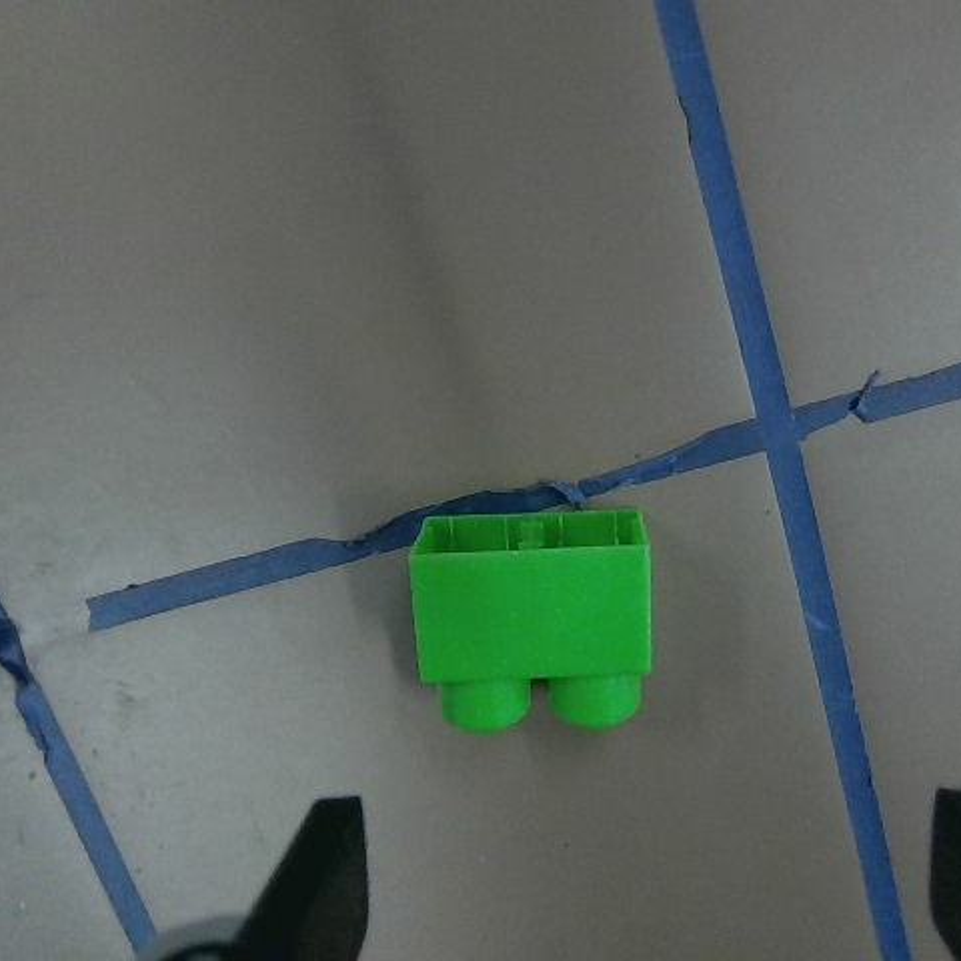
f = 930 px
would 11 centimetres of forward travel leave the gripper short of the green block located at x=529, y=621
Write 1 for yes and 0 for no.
0
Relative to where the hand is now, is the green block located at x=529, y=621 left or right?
left
